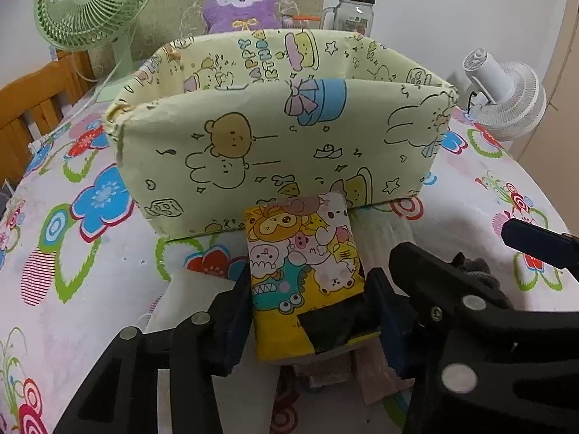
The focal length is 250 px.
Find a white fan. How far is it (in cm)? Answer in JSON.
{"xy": [506, 98], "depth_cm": 51.4}
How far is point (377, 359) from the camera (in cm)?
11.0
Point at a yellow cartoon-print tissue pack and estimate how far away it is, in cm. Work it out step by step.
Pixel: (304, 271)
Edge pixels: (250, 287), (361, 263)
Apparent span = √((361 - 250)² + (287 - 263)²) = 114 px
True span ≈ 4.7 cm
Depth = focal length × true span / apparent span = 250 × 4.7 / 114 = 10.3 cm
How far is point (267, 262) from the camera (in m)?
0.103
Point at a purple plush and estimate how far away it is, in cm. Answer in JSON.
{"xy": [242, 2], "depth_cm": 32.8}
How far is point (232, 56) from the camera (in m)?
0.196
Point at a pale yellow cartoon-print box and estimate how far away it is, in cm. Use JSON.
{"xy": [284, 147], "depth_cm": 11.5}
